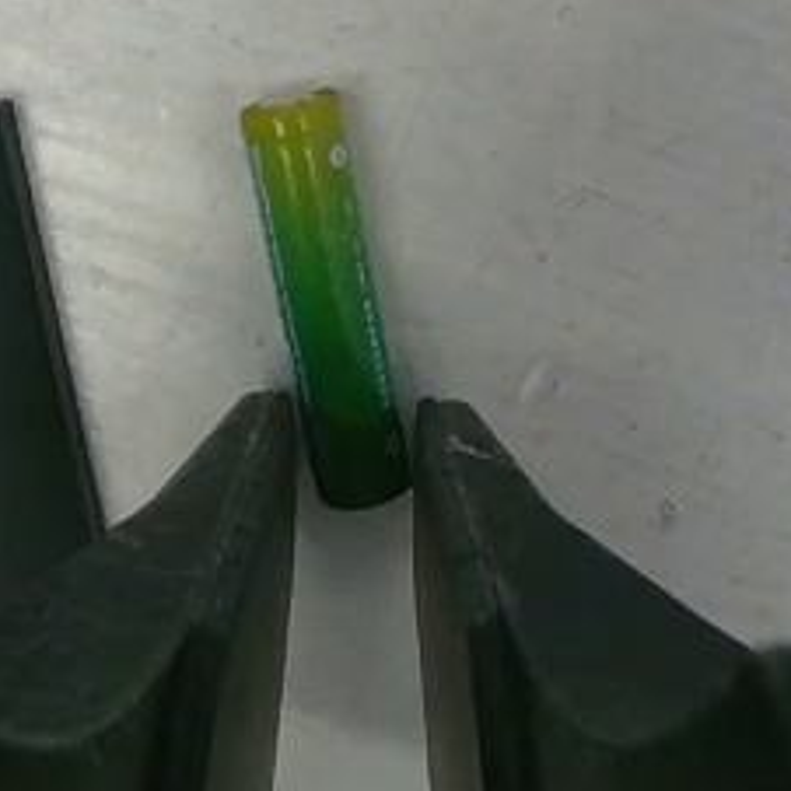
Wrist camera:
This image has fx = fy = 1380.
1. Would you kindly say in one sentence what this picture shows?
The picture shows a gripper's two dark jaws positioned on either side of one end of a green and yellow battery on a light grey surface.
2. Please tell me how long the green-yellow battery near (327, 281) is.
4.4 cm
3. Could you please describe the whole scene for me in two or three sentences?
A green and yellow battery lies on a scuffed, light grey surface, with its dark green end between the two dark jaws of a gripper. The jaws reach in from the bottom of the picture. Part of a dark, straight-edged object is visible along the left side.
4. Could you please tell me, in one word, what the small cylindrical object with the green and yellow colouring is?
Battery
5. Tell me how far into the scene the green-yellow battery near (327, 281) sits, measured from the camera.
13.8 cm
